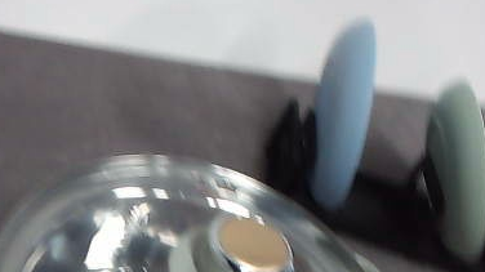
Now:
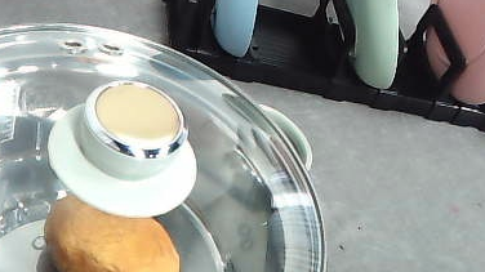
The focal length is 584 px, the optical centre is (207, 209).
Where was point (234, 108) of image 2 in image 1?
[329, 254]
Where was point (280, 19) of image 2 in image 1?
[372, 184]
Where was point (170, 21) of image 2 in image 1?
[270, 172]
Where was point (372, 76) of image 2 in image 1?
[459, 247]
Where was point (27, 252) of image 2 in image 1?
out of view
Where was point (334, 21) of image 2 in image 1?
[424, 192]
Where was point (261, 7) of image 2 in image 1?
[358, 170]
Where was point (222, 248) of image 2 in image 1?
out of view
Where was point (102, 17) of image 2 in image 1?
[209, 159]
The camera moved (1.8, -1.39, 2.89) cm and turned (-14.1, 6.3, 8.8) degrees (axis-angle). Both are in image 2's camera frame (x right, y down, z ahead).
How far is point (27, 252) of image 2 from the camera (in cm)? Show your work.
Same point in image 1: out of view, so can't triangulate
Estimated depth ~ 38.1 cm
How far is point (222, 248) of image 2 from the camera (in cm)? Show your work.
Same point in image 1: out of view, so can't triangulate
Estimated depth ~ 41.1 cm
